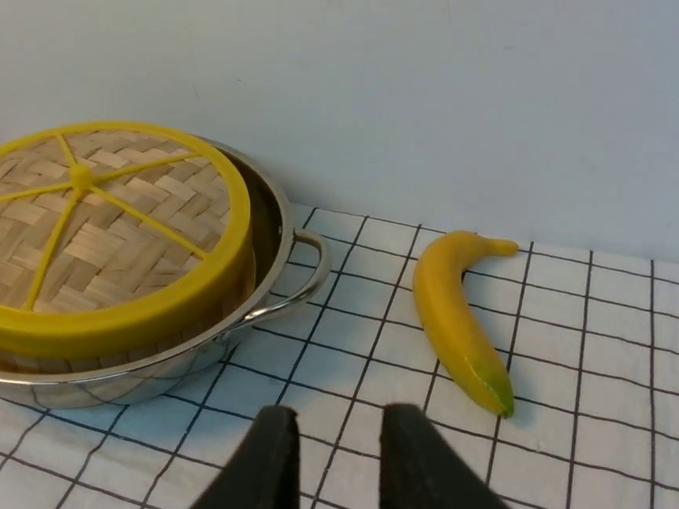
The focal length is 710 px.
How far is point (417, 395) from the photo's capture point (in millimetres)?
490

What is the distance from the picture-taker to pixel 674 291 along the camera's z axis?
0.57 metres

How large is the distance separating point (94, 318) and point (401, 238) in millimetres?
283

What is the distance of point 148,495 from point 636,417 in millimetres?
318

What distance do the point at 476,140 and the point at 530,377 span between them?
0.19 m

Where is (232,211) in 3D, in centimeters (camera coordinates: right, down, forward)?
(-7.5, -3.0, 49.8)

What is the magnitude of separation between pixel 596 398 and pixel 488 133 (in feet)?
0.71

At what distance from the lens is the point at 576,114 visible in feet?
1.78

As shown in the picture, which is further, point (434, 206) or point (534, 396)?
point (434, 206)

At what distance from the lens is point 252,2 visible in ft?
1.80

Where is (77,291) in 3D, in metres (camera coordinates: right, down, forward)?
(-0.161, 0.023, 0.434)

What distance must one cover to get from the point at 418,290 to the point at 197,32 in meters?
0.27

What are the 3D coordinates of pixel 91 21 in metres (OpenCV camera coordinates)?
(-0.204, -0.191, 0.589)

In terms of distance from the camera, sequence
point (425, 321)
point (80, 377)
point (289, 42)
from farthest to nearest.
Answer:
1. point (289, 42)
2. point (425, 321)
3. point (80, 377)

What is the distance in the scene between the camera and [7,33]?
0.61 m

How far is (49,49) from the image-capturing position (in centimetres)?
61.5

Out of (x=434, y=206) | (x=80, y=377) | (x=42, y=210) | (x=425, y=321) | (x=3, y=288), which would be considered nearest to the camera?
(x=80, y=377)

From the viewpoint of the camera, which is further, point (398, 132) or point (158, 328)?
point (398, 132)

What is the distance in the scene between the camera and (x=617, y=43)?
50.4 cm

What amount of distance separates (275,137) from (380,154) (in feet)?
0.30

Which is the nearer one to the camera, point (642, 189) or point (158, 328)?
point (158, 328)

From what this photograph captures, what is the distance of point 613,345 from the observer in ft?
1.73

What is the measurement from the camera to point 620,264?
23.44 inches
